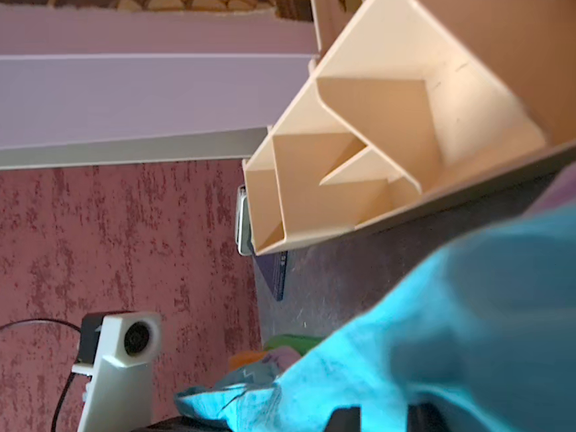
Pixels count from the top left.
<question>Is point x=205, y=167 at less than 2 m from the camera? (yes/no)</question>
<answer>Yes</answer>
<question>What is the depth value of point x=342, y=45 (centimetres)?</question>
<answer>About 18.2 cm</answer>
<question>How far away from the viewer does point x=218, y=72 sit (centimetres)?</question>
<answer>About 23.4 cm</answer>
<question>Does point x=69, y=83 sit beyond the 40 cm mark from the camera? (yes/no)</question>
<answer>No</answer>
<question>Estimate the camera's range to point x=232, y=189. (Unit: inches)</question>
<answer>About 34.3 in</answer>
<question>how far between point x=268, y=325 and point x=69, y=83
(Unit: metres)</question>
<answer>About 0.546 m</answer>
